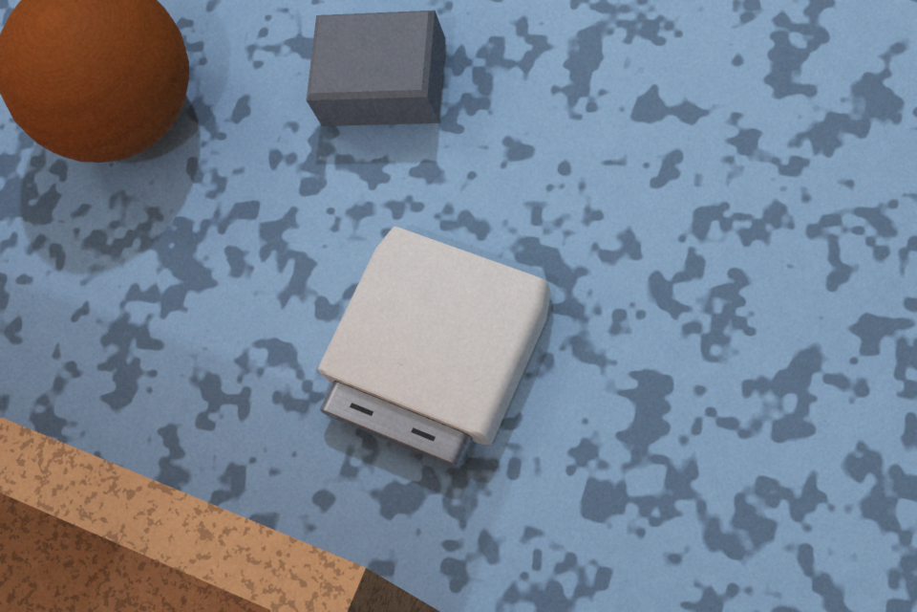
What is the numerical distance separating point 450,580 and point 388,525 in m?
0.018

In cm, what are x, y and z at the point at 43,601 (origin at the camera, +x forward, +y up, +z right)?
(28.0, -6.3, -8.9)

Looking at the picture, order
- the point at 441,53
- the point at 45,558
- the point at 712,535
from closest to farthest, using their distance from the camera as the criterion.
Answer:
the point at 712,535
the point at 45,558
the point at 441,53

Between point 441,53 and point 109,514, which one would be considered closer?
point 109,514

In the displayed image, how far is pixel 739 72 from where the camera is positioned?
29.4 cm

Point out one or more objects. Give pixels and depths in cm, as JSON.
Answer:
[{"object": "ball", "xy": [93, 75], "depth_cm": 28.1}, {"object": "plug", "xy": [433, 346], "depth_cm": 27.5}]

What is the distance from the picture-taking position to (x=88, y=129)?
0.287m

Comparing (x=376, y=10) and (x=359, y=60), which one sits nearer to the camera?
(x=359, y=60)

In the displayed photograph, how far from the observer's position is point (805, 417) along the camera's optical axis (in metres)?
0.266

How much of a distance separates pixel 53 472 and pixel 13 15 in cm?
12.4

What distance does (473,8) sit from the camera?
313mm

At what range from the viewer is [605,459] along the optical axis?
0.270m

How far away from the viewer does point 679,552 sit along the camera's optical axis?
10.29 inches

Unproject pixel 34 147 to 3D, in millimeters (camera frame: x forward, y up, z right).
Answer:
(323, 39, -104)

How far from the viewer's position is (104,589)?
278 millimetres

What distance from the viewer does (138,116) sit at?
0.290 m

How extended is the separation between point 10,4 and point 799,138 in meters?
0.203

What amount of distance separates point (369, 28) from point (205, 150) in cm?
5.0
